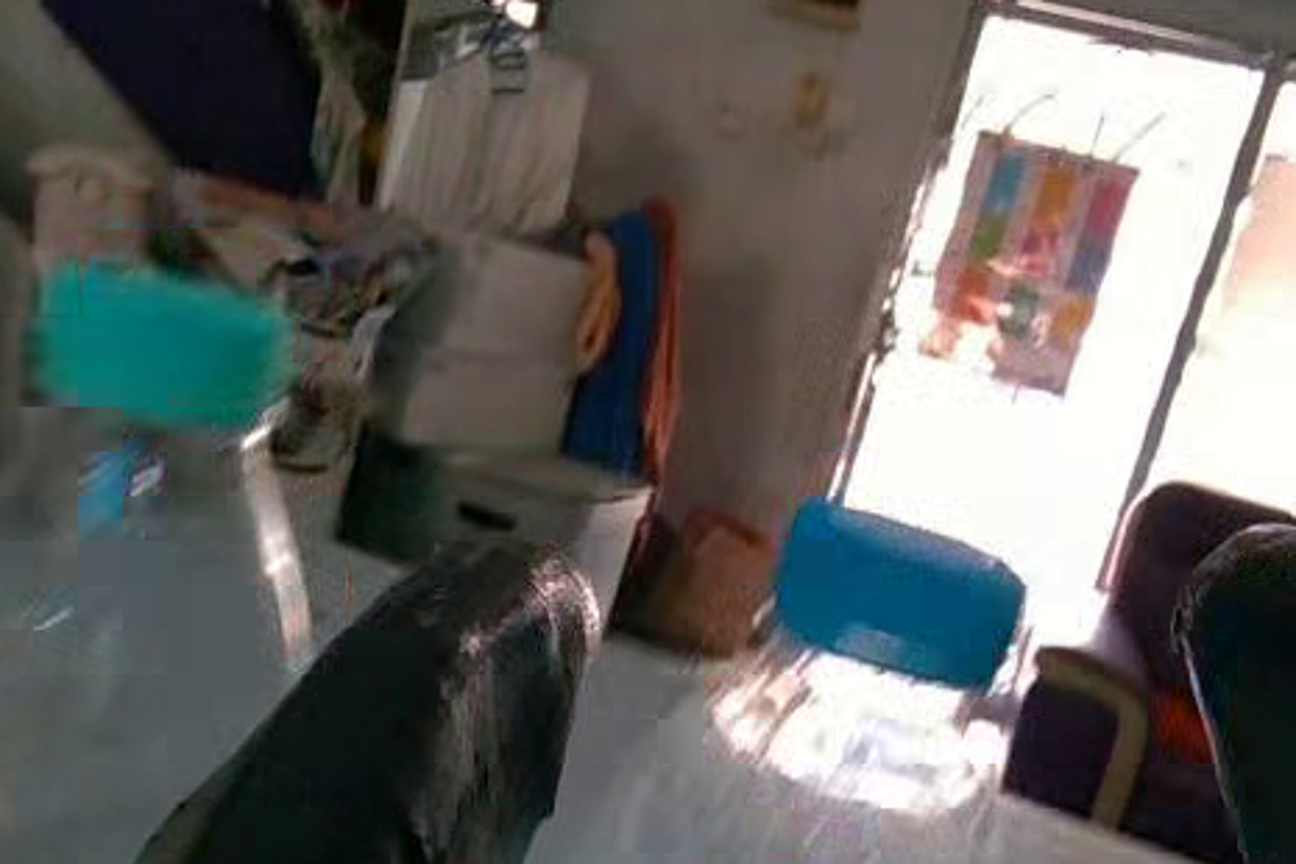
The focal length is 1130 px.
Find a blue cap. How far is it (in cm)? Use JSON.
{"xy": [887, 595], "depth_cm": 13.8}
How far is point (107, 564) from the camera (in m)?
0.152
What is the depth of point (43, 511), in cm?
15.1
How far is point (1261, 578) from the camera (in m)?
0.093
